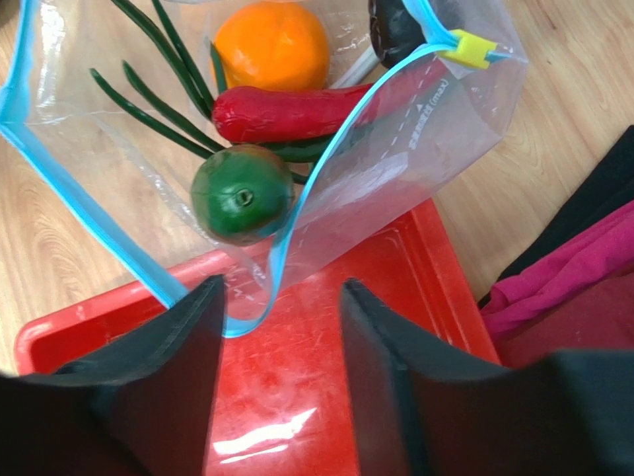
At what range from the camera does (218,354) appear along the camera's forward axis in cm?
13.3

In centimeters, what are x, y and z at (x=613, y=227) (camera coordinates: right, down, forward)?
(17.5, -0.6, 26.6)

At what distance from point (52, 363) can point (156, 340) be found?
26.6 centimetres

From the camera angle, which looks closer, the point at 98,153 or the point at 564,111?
the point at 564,111

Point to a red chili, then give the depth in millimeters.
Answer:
[292,110], 241 millimeters

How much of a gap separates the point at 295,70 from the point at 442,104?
162 mm

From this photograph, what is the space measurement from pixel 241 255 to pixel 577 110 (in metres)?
0.251

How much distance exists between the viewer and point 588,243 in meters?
0.268

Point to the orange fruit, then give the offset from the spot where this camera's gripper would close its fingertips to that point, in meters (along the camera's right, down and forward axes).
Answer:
[271, 44], offset (-0.018, -0.145, 0.131)

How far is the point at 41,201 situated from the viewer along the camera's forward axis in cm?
37.3

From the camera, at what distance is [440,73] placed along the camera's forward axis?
13.9 centimetres

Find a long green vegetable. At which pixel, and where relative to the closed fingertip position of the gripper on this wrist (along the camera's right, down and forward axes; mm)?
[298,153], offset (2, -67, 103)

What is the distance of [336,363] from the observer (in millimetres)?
316

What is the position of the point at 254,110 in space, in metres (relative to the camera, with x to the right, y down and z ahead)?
(-0.035, -0.071, 0.235)

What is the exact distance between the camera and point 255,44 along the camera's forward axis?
0.918 ft

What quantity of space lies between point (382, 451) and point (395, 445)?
13mm

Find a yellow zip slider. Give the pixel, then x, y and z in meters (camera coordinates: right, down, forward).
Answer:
[471, 47], at (0.046, -0.057, 0.132)

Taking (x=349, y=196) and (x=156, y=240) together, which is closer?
(x=349, y=196)

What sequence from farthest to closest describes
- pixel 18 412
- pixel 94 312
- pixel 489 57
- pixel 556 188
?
pixel 556 188 → pixel 94 312 → pixel 489 57 → pixel 18 412

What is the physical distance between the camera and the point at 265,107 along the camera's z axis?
0.237 metres

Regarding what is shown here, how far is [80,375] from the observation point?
2.54 inches
